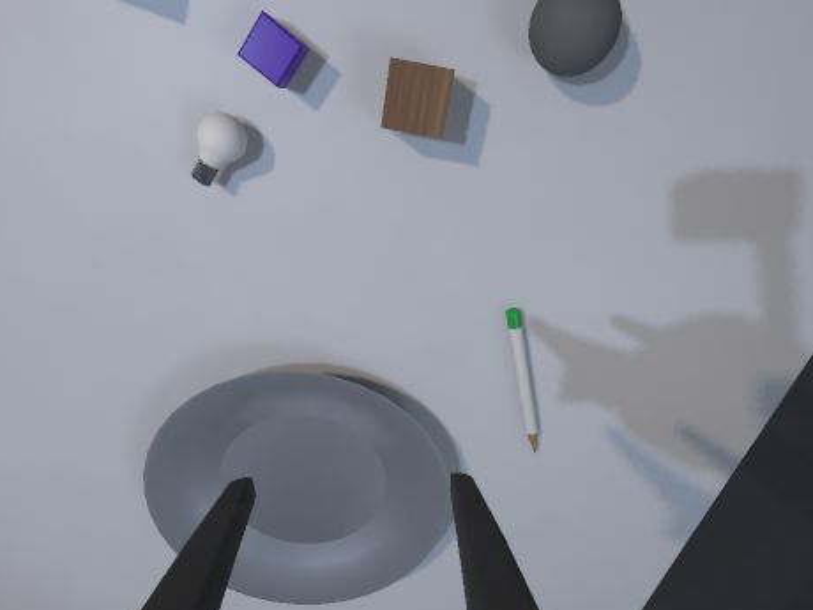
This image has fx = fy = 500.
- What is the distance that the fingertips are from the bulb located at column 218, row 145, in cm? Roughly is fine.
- Roughly 22 centimeters.
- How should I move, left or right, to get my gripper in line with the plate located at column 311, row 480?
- Left.
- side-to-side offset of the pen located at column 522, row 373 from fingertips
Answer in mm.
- 96 millimeters to the right.
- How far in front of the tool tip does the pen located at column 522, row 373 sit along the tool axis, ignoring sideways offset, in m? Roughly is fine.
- Roughly 0.21 meters.
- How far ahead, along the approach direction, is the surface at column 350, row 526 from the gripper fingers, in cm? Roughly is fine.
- Roughly 21 centimeters.
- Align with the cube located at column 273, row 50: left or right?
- Left.
